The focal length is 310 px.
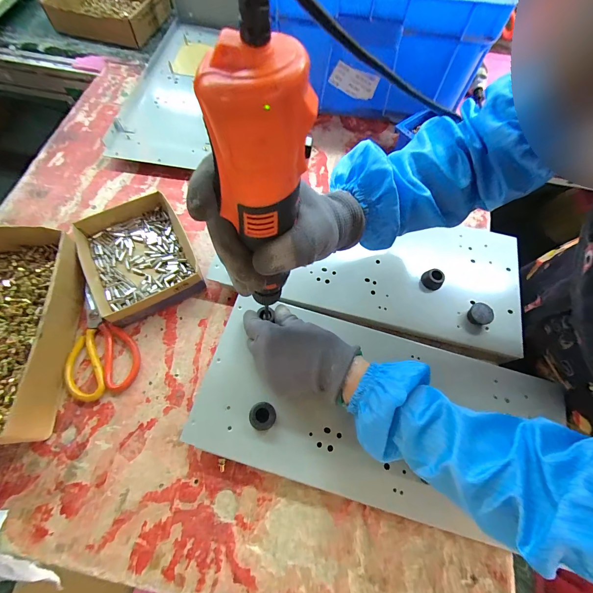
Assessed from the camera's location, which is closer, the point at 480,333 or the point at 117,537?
the point at 117,537

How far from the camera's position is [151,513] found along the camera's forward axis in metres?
0.341

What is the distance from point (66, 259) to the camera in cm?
40.5

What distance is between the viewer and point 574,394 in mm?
368

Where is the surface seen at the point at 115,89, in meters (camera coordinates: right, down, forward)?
(-0.360, -0.412, 0.608)

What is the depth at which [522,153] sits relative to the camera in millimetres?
262

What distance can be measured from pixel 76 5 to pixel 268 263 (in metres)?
0.927

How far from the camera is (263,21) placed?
12.7 centimetres

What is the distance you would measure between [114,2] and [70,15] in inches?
5.70

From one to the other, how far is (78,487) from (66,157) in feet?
1.708

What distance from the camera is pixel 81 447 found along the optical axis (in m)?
0.365

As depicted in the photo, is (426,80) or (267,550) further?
(426,80)

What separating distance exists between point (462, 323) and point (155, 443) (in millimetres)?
429

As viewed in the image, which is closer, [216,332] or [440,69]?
[216,332]

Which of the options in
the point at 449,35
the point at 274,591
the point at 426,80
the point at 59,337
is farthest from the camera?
the point at 426,80

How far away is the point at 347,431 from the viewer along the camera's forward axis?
0.360 meters

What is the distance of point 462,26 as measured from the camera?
456mm

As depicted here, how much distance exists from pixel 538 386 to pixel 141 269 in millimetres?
571

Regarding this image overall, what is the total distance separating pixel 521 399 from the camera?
389 millimetres

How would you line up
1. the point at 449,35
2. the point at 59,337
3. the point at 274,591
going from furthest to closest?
1. the point at 449,35
2. the point at 59,337
3. the point at 274,591

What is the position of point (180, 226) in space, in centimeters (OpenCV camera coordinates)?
(-18.3, -11.0, 48.0)

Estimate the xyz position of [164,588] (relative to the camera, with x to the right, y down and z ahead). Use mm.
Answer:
(-137, 302, 316)

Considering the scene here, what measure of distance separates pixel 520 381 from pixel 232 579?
16.27 inches
